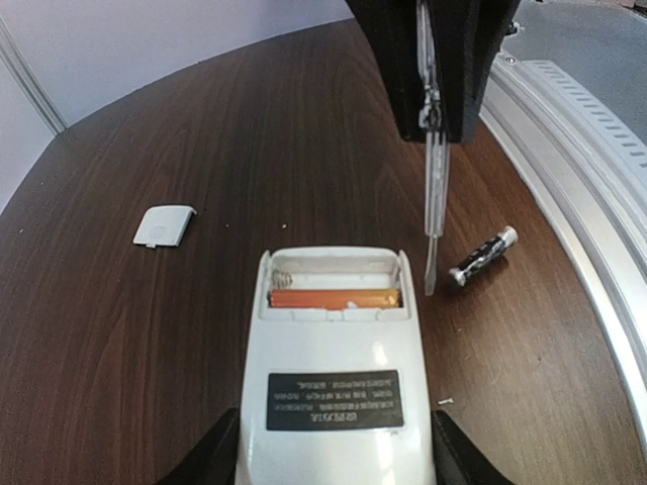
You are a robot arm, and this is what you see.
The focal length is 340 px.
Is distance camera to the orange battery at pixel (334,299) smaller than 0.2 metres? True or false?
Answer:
true
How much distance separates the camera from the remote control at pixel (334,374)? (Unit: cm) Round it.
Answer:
9
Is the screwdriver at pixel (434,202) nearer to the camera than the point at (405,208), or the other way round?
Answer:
screwdriver at pixel (434,202)
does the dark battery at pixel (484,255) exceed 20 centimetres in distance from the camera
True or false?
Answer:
false
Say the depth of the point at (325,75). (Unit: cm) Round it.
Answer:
33
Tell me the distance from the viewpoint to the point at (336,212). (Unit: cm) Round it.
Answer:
21
